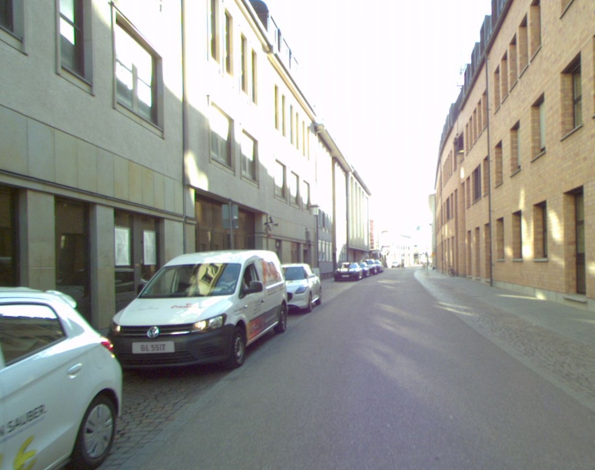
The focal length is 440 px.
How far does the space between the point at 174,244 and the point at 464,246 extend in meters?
24.9

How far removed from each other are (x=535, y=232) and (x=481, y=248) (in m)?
10.2

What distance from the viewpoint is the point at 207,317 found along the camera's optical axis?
6.40 m

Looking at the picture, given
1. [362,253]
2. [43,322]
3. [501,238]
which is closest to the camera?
[43,322]

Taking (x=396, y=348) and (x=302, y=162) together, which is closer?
(x=396, y=348)

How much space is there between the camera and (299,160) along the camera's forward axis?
94.6ft

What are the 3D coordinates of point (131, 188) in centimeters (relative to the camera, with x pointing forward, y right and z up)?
(1124, -367, 104)

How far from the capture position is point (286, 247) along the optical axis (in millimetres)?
25334

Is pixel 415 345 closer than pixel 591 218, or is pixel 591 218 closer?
pixel 415 345

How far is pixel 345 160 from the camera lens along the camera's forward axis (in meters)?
44.7

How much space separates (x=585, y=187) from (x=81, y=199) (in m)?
11.9

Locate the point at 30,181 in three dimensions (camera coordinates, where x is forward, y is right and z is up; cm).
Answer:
(820, -417, 84)

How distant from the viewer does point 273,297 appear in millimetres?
8915

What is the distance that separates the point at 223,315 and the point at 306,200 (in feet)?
80.9

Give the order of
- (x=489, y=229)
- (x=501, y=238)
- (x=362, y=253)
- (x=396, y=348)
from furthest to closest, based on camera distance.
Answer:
(x=362, y=253) > (x=489, y=229) > (x=501, y=238) > (x=396, y=348)

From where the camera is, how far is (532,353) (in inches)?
280

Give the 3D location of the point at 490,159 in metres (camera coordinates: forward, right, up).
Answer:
(22.06, 10.35, 4.05)

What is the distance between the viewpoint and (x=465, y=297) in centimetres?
1882

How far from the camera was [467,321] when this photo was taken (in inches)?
440

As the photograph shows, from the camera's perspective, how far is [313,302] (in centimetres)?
1403

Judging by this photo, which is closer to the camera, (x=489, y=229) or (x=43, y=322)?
(x=43, y=322)

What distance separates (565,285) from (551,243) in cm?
177

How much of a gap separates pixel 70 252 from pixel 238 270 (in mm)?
3549
